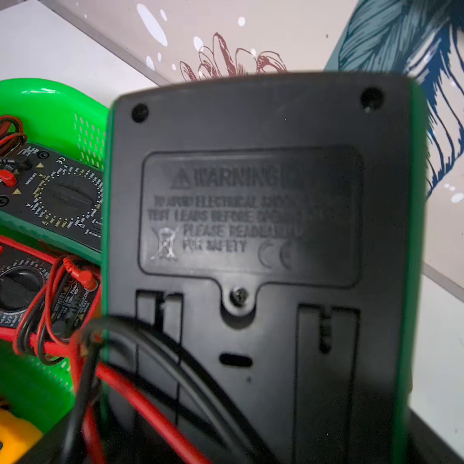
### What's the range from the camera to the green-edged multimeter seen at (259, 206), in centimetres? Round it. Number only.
6

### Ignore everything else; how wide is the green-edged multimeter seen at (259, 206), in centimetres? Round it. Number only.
8

